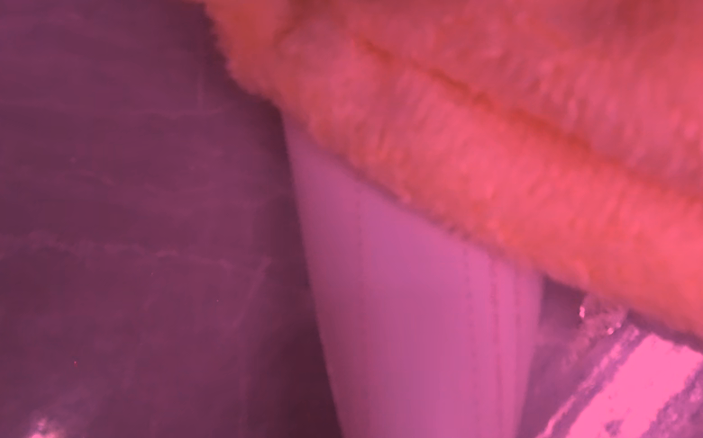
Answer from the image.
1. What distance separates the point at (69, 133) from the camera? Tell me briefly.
Looks like 10.7 centimetres.
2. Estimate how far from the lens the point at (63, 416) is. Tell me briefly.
It's about 10.5 centimetres away.
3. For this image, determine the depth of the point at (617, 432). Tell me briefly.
It's about 9.9 centimetres away.
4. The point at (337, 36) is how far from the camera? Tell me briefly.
The point at (337, 36) sits about 8.6 centimetres away.
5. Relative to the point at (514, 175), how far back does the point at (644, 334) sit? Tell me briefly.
Roughly 2.4 centimetres farther from the camera.
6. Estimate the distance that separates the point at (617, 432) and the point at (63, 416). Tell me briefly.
~8.8 centimetres
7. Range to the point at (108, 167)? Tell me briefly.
It's 10.6 centimetres away.
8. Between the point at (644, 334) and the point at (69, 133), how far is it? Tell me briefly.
About 10.1 centimetres, straight-line.
